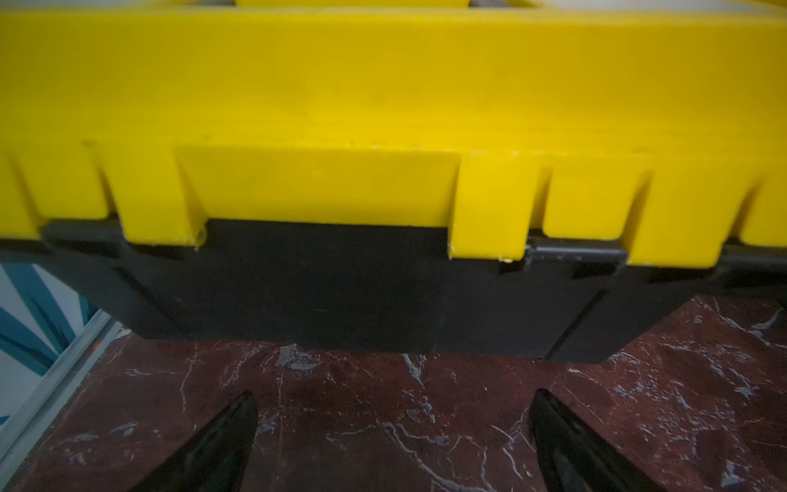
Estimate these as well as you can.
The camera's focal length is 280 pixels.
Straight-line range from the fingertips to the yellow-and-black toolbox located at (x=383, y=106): 9 centimeters.
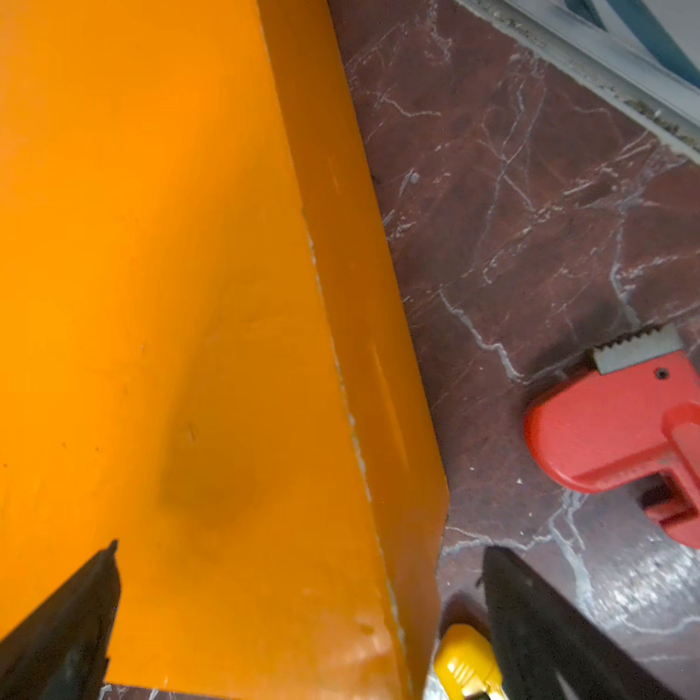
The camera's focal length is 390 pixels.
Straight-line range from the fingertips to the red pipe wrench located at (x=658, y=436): 14 centimeters.
